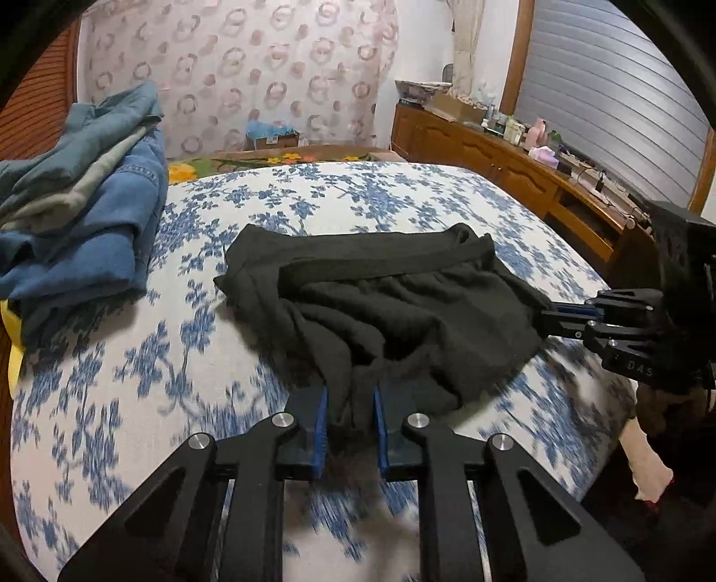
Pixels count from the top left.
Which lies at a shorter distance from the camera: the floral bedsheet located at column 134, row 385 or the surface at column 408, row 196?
The floral bedsheet located at column 134, row 385, by the look of it.
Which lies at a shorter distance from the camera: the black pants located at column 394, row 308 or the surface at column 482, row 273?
The black pants located at column 394, row 308, by the look of it.
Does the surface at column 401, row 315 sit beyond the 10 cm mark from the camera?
Yes
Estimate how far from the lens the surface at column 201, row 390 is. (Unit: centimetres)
The depth is 12.5 cm.
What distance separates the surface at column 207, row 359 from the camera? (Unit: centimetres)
Close to 13.9 cm.
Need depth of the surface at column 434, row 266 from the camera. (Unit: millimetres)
Roughly 166 mm.
